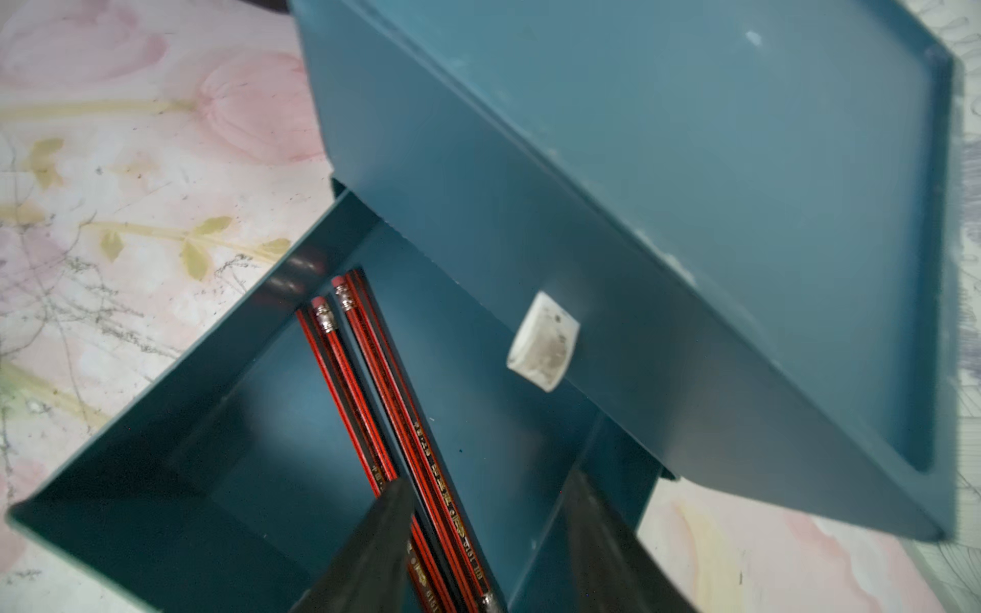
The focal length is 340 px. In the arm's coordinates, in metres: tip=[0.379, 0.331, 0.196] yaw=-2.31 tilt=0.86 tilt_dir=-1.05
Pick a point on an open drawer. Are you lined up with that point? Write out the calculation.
Open drawer: pixel (159, 477)
Spot straight below the gripper: (425, 464)
Offset right in the image ≈ -0.116 m
Offset up in the image ≈ -0.004 m
Image right, in the arm's axes = (cos(yaw), sin(yaw)) = (cos(-2.31), sin(-2.31)) = (-0.674, -0.739)
Image up, in the arm's axes = (-sin(yaw), cos(yaw)) = (0.739, -0.674)
Move = offset right * image right + offset up * image up = -0.116 * (-0.674, -0.739) + (-0.004) * (0.739, -0.674) = (0.075, 0.088) m
Target = tip + move = (0.379, 0.331) + (0.075, 0.088) = (0.454, 0.419) m
Length of the move = sqrt(0.075^2 + 0.088^2) = 0.116 m
Lined up (within 0.02 m)? 0.116 >= 0.02, so no
